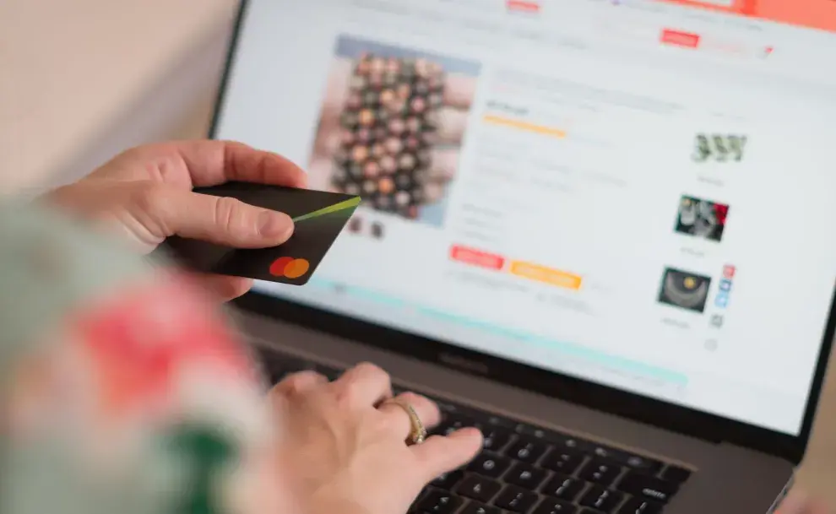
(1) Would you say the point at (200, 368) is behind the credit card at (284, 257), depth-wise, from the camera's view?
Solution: nope
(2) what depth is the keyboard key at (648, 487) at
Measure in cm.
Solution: about 59.8cm
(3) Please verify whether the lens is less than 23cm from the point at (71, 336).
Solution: nope
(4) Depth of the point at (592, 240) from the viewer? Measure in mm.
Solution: about 654mm
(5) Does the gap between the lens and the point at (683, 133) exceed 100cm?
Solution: nope
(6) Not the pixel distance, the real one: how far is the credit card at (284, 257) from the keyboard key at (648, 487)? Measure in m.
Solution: about 0.204m
